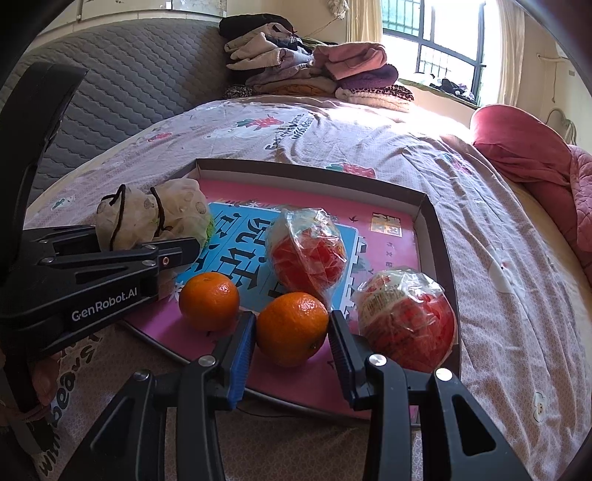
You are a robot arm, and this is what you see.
**Question:** More than 12 cm between the camera and the surface at (235,392)? Return a boolean.
**Answer:** False

**Question:** Depth-wise, which is further back, the surface at (444,189) or the surface at (302,113)?
**Answer:** The surface at (302,113)

**Question:** Out of the surface at (202,301) and the surface at (225,89), which one is the farther away?
**Answer:** The surface at (225,89)

**Question:** What's the z-distance of the surface at (467,297) from the camera?
**Answer:** 15.5 cm

**Question:** If I'm looking through this camera, how far away is the surface at (428,86)?
**Answer:** 163.1 cm

